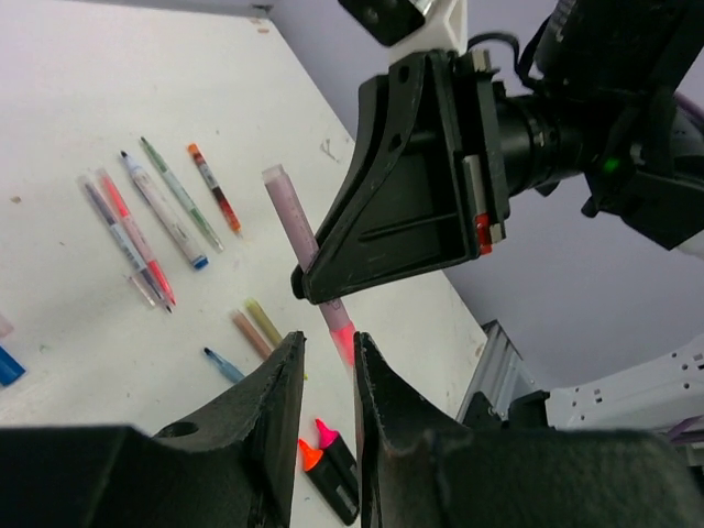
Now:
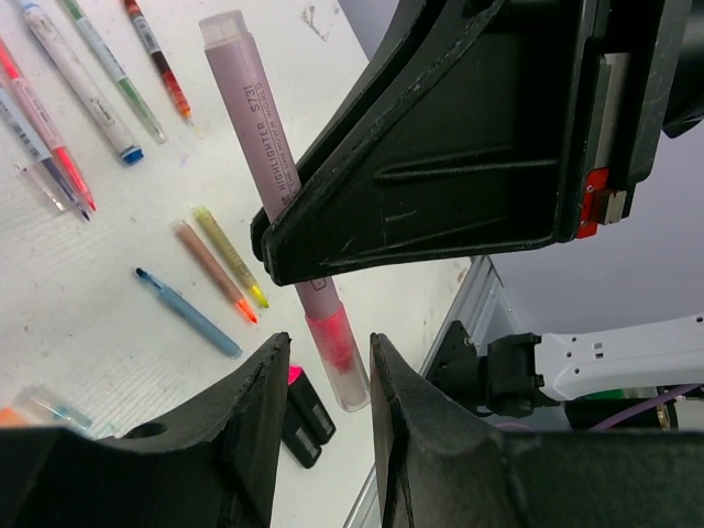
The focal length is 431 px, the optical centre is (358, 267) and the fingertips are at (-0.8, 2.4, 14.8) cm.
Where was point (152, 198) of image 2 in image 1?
[214, 294]
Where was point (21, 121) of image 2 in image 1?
[129, 244]
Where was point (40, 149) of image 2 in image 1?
[140, 262]
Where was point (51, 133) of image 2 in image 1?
[147, 251]
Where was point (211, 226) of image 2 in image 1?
[259, 313]
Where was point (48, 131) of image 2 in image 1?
[145, 250]
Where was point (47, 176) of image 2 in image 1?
[144, 281]
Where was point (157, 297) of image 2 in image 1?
[220, 370]
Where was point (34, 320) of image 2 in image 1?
[134, 389]
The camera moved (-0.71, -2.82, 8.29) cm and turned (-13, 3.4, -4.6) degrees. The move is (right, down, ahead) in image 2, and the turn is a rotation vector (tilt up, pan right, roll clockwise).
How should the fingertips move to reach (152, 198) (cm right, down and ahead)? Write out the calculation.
In image 1: (214, 294)
Lens distortion: small
With the camera's turn undone = (214, 294) rotated by (13, -3.4, 4.6) degrees = (185, 182)
Shift in x = 185 - 152 = 33 px
Pixels from centre = 185 - 358 = -173 px
Depth = (focal length * move right - pixels from centre * move ahead) / shift = (431 * (-0.71) - (-173) * 8.29) / 33 = (-306.01 - (-1434.17)) / 33 = 1128.16 / 33 = 34.2 cm
Right of the camera: about -16.5 cm
Down from the camera: about -5.5 cm
Offset = (right, down, depth) - fingertips = (-16.5, -5.5, 34.2) - (-0.8, 2.4, 14.8) = (-15.7, -7.9, 19.4) cm
Between the fingers? no
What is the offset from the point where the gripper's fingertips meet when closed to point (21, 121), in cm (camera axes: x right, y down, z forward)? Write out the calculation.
In image 1: (129, 244)
Lens distortion: small
With the camera's turn undone = (129, 244) rotated by (13, -3.4, 4.6) degrees = (91, 119)
Shift in x = 91 - 21 = 70 px
Pixels from centre = 91 - 358 = -267 px
Depth = (focal length * move right - pixels from centre * move ahead) / shift = (431 * (-0.71) - (-267) * 8.29) / 70 = (-306.01 - (-2213.43)) / 70 = 1907.42 / 70 = 27.2 cm
Right of the camera: about -21.7 cm
Down from the camera: about -9.3 cm
Offset = (right, down, depth) - fingertips = (-21.7, -9.3, 27.2) - (-0.8, 2.4, 14.8) = (-20.9, -11.7, 12.4) cm
Between the fingers? no
